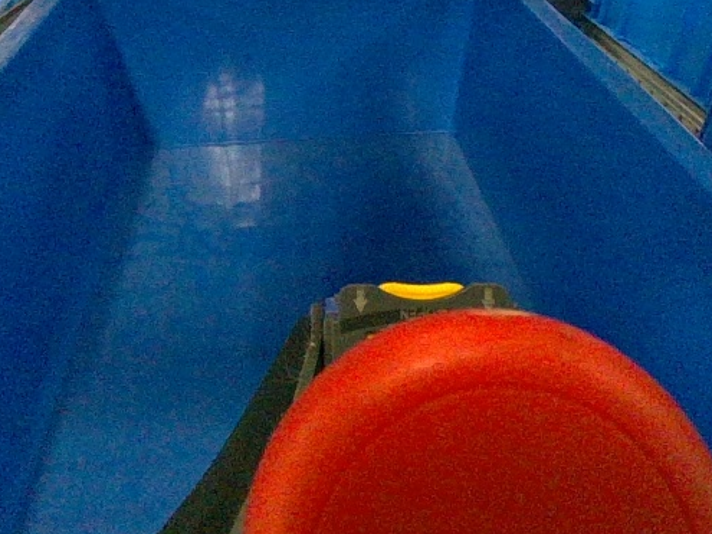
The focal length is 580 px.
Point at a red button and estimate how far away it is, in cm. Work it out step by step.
Pixel: (499, 441)
Endpoints: (278, 425), (692, 425)
Apparent span = 692 - 278 = 414 px
Actual span ≈ 4.5 cm
Distance = focal length × actual span / apparent span = 580 × 4.5 / 414 = 6.3 cm
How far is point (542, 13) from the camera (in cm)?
38.7
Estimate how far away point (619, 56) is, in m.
0.812
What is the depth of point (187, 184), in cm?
52.2
